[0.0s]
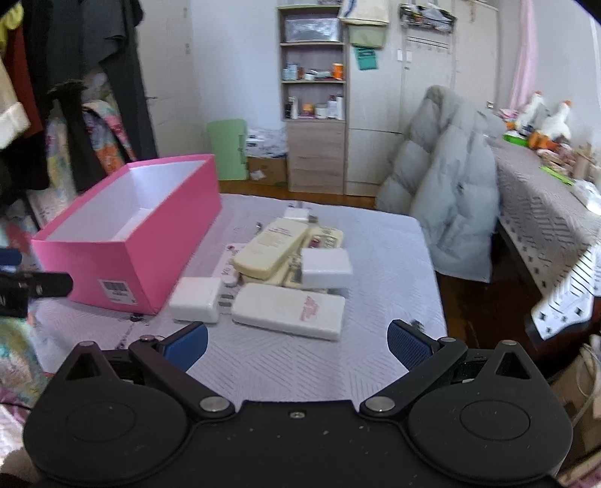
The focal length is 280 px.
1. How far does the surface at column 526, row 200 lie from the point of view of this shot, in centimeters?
58.3 cm
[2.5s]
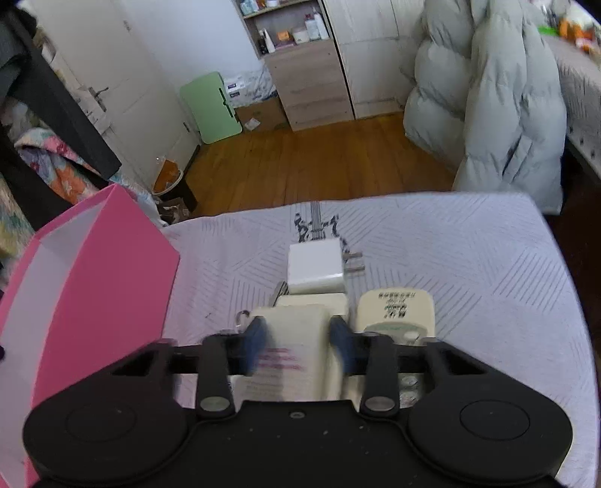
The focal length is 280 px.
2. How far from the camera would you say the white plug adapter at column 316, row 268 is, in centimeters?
20.3 cm
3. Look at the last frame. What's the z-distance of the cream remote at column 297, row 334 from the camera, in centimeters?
15.9 cm
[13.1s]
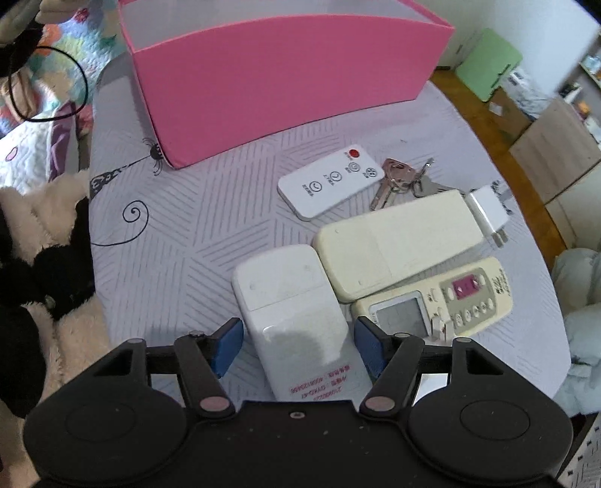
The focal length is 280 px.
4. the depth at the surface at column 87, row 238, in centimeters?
16.8 cm
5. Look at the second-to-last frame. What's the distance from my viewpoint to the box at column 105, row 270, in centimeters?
17.6 cm
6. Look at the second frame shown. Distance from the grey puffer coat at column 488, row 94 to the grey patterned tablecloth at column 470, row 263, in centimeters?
48.4 cm
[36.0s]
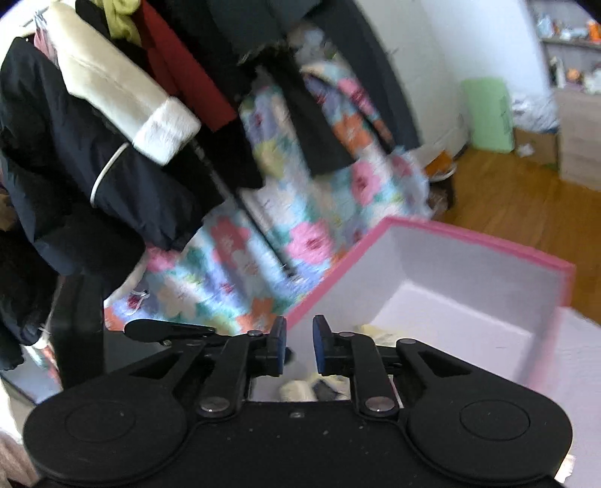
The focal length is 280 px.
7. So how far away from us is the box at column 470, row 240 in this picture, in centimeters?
22.7 cm
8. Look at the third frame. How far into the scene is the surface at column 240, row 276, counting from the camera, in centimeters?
16.1 cm
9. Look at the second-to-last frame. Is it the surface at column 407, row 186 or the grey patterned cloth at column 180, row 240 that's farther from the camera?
the surface at column 407, row 186
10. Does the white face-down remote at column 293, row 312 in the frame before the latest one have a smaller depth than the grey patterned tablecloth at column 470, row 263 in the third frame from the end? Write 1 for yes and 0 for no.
1
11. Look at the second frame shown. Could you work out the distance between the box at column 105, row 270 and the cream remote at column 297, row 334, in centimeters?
15.0 cm
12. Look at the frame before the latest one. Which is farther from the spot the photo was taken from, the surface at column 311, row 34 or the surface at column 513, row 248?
the surface at column 513, row 248
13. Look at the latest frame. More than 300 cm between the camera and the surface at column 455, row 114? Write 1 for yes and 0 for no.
0
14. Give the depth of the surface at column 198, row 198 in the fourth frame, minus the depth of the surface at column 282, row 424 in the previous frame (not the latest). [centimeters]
45.8 cm
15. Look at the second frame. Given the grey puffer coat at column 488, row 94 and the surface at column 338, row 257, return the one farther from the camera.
the grey puffer coat at column 488, row 94
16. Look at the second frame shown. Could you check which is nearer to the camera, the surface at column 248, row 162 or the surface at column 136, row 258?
the surface at column 136, row 258
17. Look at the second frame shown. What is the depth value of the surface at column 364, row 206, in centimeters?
25.4 cm
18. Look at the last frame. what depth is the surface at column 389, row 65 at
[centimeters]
64.9 cm
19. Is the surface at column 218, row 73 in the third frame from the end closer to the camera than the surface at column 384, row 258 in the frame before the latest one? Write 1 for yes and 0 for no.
0
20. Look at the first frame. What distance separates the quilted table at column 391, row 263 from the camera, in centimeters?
38.8 cm
